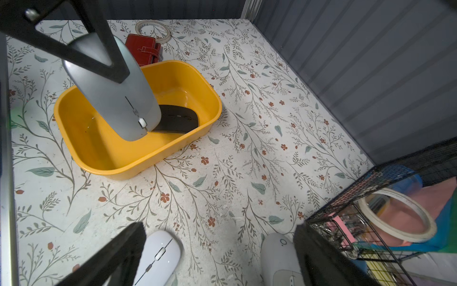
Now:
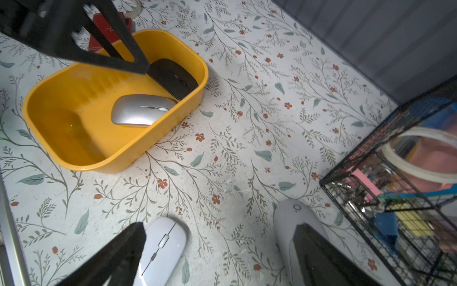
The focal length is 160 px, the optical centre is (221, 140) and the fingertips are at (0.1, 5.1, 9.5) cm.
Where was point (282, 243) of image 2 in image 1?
[267, 274]
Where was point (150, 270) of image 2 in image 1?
[143, 281]
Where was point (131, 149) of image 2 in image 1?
[143, 163]
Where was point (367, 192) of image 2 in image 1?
[344, 238]
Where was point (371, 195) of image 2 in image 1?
[347, 241]
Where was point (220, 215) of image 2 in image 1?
[213, 237]
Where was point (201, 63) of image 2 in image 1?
[215, 96]
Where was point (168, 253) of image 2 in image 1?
[161, 267]
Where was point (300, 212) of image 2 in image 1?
[285, 247]
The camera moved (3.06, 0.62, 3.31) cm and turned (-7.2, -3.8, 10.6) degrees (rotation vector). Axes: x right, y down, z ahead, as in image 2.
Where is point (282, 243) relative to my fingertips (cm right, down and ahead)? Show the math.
Same point in image 1: (267, 274)
Lens distortion: small, but non-square pixels can throw off triangulation
Depth ≈ 22.1 cm
Right of the camera ≈ 8.5 cm
Down from the camera ≈ 13.2 cm
From the fingertips = (right, down, depth) − fingertips = (8.5, 13.2, 22.1) − (0.1, 5.1, 9.5) = (8.4, 8.1, 12.6) cm
Between the fingers? no
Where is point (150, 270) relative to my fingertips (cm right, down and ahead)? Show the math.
Same point in image 1: (143, 281)
Lens distortion: small
Without the rotation = (143, 281) rotated by (7.2, 3.8, -10.6) degrees = (184, 255)
Parallax in x = 184 − 150 = 34 px
Pixels from centre = 184 − 221 = -37 px
Depth = (focal length × move right − pixels from centre × move ahead) / parallax = (160 × 3.06 − (-37) × 3.31) / 34 = (489.6 − (-122.47)) / 34 = 612.07 / 34 = 18.0 cm
Right of the camera ≈ -8.0 cm
Down from the camera ≈ 13.7 cm
From the fingertips = (right, down, depth) − fingertips = (-8.0, 13.7, 18.0) − (0.1, 5.1, 9.5) = (-8.1, 8.6, 8.5) cm
Between the fingers? no
